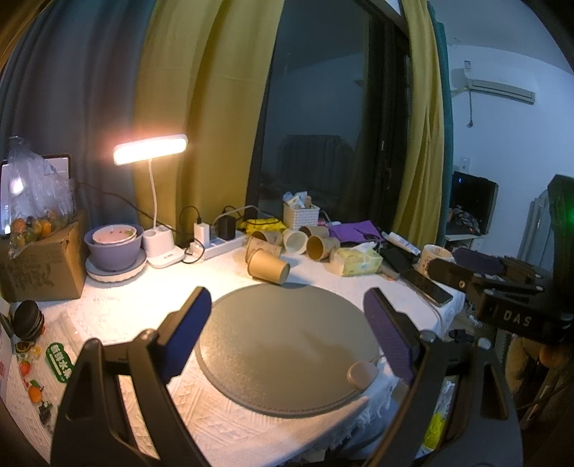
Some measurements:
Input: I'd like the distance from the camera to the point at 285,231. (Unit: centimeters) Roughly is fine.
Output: approx. 68 cm
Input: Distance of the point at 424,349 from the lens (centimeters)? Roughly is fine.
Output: approx. 7 cm
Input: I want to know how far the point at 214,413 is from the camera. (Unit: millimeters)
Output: approx. 186 mm
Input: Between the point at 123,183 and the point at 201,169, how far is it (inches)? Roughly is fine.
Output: approx. 9 in
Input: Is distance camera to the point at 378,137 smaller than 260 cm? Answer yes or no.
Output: yes
